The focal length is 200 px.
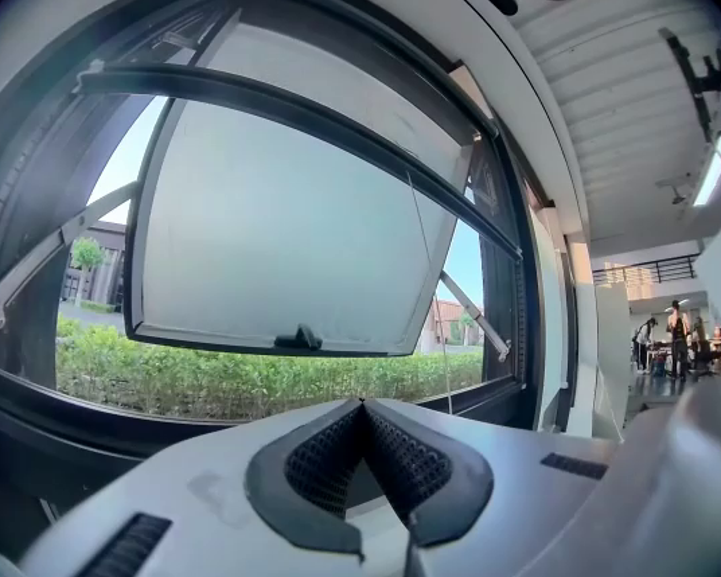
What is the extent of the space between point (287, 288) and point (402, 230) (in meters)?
0.356

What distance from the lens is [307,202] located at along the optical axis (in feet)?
1.418

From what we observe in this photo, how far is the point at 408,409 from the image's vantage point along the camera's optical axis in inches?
3.44

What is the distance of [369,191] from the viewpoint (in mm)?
497

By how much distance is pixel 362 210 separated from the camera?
0.500 metres

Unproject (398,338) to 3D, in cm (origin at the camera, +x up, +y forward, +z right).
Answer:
(-16.4, 64.9, 12.7)

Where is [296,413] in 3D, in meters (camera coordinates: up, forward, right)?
(-0.058, 0.083, -0.030)

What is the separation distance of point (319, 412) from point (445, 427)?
57mm

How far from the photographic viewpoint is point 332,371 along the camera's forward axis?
994mm

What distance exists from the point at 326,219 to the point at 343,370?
0.799 meters

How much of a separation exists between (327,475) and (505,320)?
0.528 m

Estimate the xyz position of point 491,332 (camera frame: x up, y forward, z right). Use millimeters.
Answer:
(-111, 463, 338)

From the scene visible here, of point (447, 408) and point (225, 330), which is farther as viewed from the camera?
point (225, 330)

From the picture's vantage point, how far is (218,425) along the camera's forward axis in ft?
0.351

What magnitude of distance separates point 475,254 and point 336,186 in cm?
43.7

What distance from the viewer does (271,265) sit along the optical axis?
16.72 inches

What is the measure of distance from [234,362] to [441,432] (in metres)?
0.975

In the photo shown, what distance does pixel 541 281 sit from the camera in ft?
1.351

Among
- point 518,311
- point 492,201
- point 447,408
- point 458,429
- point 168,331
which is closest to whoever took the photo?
point 458,429

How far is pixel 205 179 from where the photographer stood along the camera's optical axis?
1.050 feet

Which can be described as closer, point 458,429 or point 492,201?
point 458,429

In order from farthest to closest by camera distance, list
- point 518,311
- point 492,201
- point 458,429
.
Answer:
1. point 492,201
2. point 518,311
3. point 458,429

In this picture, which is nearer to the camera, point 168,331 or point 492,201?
point 168,331
